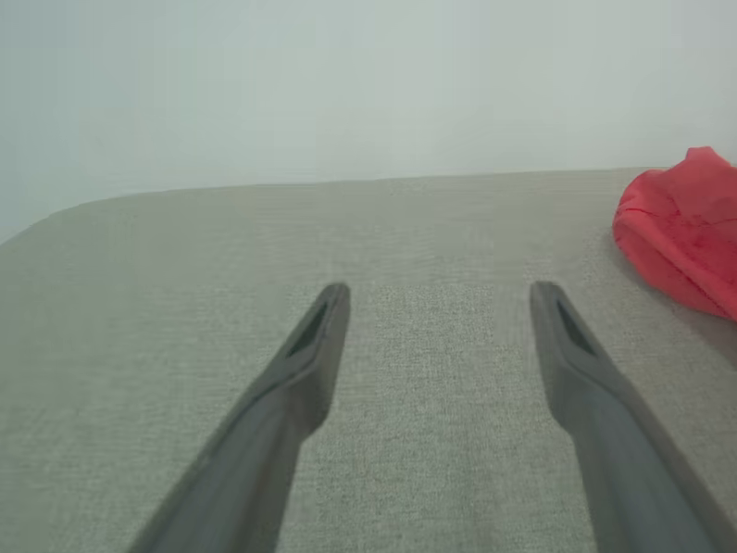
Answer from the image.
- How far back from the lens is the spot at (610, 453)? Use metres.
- roughly 0.065 m
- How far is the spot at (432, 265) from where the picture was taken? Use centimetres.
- roughly 30.1 cm
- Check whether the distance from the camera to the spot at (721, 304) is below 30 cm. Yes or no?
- yes
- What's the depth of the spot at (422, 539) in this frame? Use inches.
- roughly 6.7 in
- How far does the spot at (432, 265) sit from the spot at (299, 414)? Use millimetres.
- roughly 227 mm
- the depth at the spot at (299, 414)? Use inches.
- roughly 3.3 in
